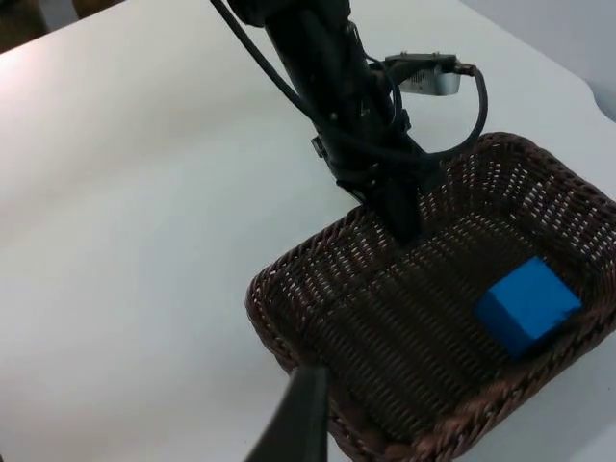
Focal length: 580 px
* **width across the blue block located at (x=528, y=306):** 67mm.
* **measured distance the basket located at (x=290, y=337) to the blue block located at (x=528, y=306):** 182mm.
